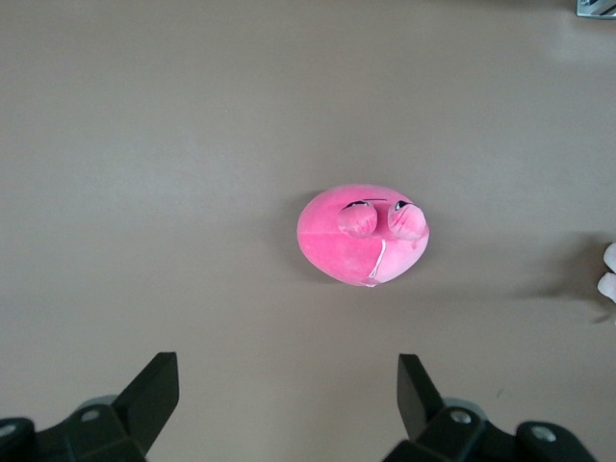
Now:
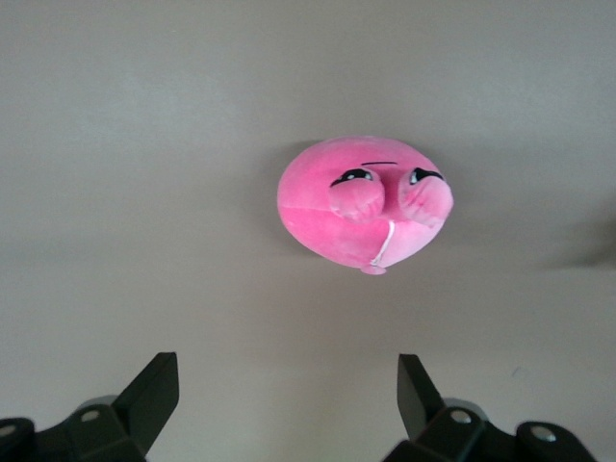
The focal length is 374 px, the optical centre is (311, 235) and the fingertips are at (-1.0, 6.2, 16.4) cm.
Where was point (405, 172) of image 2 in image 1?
[392, 204]
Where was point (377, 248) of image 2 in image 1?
[373, 263]
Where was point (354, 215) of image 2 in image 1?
[356, 228]
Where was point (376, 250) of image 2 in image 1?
[373, 264]
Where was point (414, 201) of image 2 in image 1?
[398, 221]
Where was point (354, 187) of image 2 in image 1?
[356, 209]
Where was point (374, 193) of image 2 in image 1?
[370, 213]
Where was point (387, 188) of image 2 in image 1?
[379, 214]
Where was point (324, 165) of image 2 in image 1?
[334, 201]
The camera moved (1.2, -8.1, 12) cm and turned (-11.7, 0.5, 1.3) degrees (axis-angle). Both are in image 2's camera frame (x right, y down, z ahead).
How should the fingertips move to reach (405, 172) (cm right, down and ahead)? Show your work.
Same point in image 1: (392, 204)
Lens distortion: small
Corrected for the turn = (392, 204) rotated by (11.7, -0.5, -1.3) degrees = (390, 123)
Disparity in y = 123 - 172 = -49 px
Pixels from centre = 123 - 235 = -112 px
Depth = (focal length * move down - pixels from centre * move ahead) / disparity = (374 * (-8.1) - (-112) * 12) / (-49) = (-3029.4 - (-1344)) / (-49) = -1685.4 / (-49) = 34.4 cm
Right of the camera = (x - centre x) * depth / focal length = (405 - 311) * 34.4 / 374 = 8.6 cm
Down from the camera = (y - centre y) * depth / focal length = (172 - 235) * 34.4 / 374 = -5.8 cm
Offset = (right, down, depth) - fingertips = (8.6, -5.8, 34.4) - (-1.0, 6.2, 16.4) = (9.6, -12.0, 18.0) cm
Between the fingers? no
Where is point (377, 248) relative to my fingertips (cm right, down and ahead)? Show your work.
Same point in image 1: (373, 263)
Lens distortion: small
Corrected for the turn = (373, 263) rotated by (11.7, -0.5, -1.3) degrees = (370, 185)
Disparity in y = 185 - 248 = -63 px
Pixels from centre = 185 - 235 = -50 px
Depth = (focal length * move down - pixels from centre * move ahead) / disparity = (374 * (-8.1) - (-50) * 12) / (-63) = (-3029.4 - (-600)) / (-63) = -2429.4 / (-63) = 38.6 cm
Right of the camera = (x - centre x) * depth / focal length = (377 - 311) * 38.6 / 374 = 6.8 cm
Down from the camera = (y - centre y) * depth / focal length = (248 - 235) * 38.6 / 374 = 1.3 cm
Offset = (right, down, depth) - fingertips = (6.8, 1.3, 38.6) - (-1.0, 6.2, 16.4) = (7.8, -4.9, 22.2) cm
Between the fingers? no
